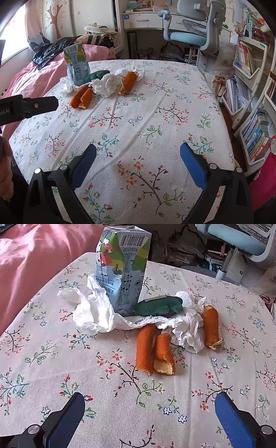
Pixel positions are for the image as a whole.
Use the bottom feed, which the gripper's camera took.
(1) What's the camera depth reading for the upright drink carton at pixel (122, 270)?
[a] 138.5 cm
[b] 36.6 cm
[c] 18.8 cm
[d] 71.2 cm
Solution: c
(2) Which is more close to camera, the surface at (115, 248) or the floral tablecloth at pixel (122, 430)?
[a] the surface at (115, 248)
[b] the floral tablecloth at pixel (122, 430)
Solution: b
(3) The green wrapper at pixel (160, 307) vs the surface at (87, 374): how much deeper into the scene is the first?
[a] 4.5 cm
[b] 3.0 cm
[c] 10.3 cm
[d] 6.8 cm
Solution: a
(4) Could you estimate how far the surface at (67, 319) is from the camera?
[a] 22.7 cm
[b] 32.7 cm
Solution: a
